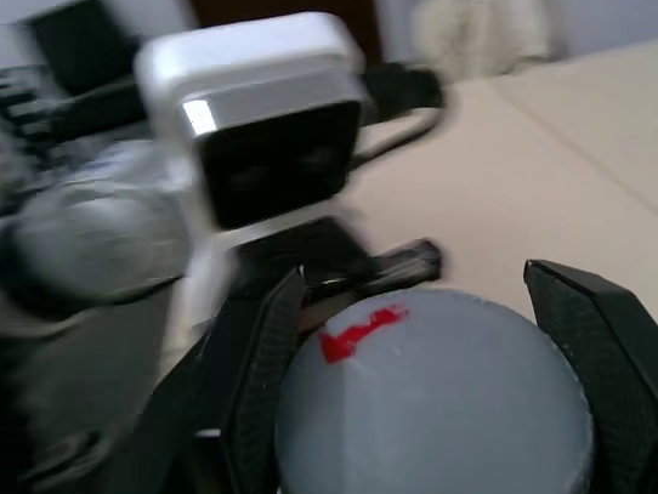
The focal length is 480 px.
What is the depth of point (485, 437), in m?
0.07
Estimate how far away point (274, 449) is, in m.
0.07
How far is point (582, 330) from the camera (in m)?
0.08
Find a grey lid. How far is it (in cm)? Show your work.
Pixel: (447, 421)
Endpoints: (279, 410), (588, 410)
Size in pixels = 588 - 279 = 309 px
Real size ~ 4.6 cm
Distance from the camera = focal length * real size / size in pixels = 480 * 4.6 / 309 = 7.1 cm
